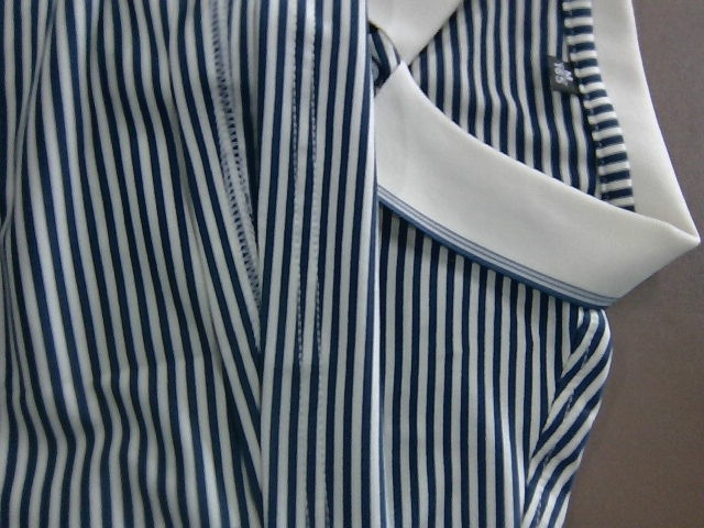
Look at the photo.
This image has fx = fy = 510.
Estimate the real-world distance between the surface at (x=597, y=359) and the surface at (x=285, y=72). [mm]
152
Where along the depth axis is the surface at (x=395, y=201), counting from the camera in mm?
187
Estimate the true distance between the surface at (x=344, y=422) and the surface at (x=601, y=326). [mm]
100
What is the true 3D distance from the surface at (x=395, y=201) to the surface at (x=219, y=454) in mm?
108
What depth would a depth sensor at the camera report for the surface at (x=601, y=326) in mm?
187
